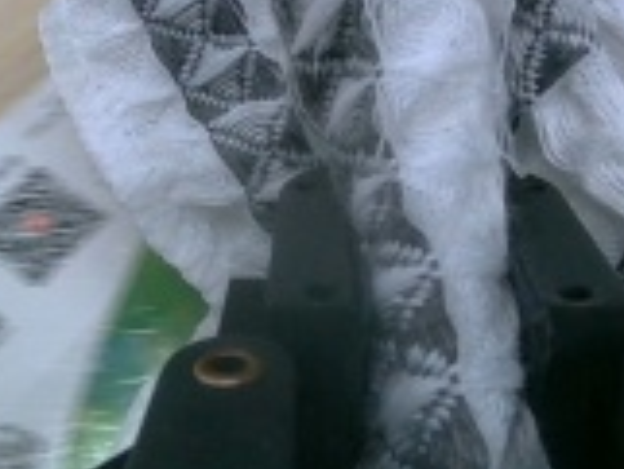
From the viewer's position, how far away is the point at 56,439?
105 millimetres

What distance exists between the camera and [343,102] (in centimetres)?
8.4

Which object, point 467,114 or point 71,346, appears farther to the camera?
point 71,346

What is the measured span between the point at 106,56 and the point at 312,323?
0.05 metres

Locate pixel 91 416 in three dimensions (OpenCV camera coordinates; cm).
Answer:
(-2.8, 2.3, 10.7)

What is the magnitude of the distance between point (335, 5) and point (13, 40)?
0.09m

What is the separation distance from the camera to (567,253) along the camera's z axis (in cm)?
7.8

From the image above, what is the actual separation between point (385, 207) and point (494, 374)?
0.72 inches

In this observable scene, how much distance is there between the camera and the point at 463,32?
8.0cm

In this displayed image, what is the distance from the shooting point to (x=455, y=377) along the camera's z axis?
76 mm

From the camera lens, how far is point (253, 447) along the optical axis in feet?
0.20

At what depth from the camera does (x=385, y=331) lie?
7.9 centimetres

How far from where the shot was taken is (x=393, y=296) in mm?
79

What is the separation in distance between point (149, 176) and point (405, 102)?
0.116 ft

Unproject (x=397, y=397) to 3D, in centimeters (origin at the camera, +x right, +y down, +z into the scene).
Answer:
(0.8, 1.5, 7.7)

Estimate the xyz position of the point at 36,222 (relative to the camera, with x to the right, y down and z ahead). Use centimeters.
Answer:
(-3.9, -0.2, 11.9)

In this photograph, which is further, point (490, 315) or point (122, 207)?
point (122, 207)

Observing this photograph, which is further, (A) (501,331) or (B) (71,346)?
(B) (71,346)

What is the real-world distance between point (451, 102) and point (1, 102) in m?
0.10

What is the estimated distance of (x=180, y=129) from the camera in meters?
0.10

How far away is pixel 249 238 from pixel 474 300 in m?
0.03
